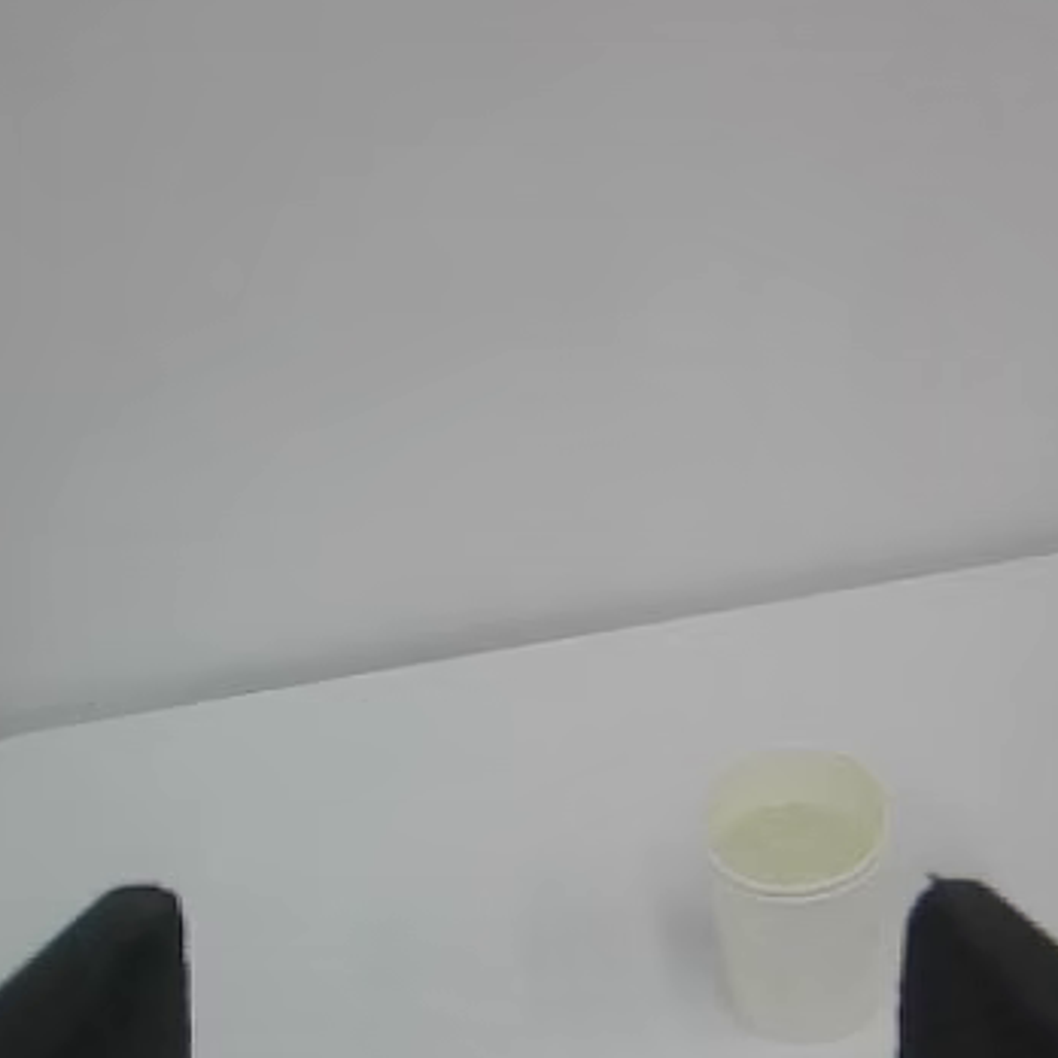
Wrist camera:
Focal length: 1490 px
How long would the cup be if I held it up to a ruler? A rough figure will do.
approx. 10 cm

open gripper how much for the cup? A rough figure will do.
approx. 6 cm

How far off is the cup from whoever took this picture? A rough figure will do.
approx. 55 cm

